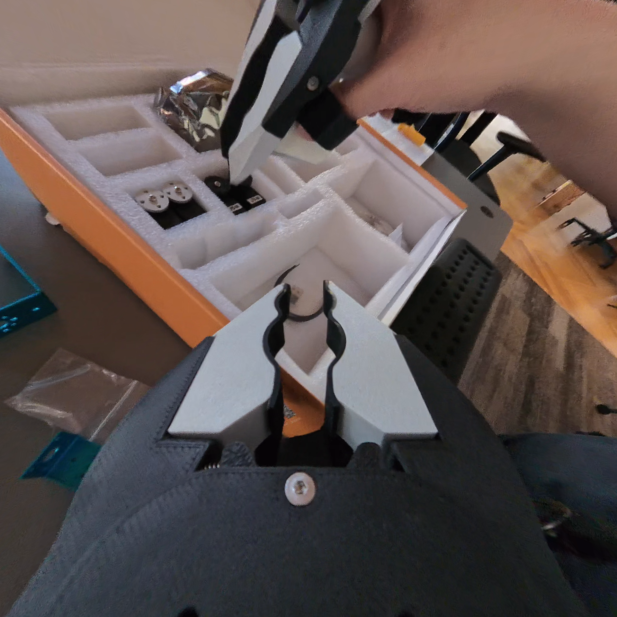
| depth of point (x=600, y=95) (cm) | 12.3 |
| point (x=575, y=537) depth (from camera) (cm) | 19.9 |
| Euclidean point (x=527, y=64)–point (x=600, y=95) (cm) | 3.7 |
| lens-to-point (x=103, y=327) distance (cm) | 19.1 |
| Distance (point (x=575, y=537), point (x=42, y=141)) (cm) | 46.7 |
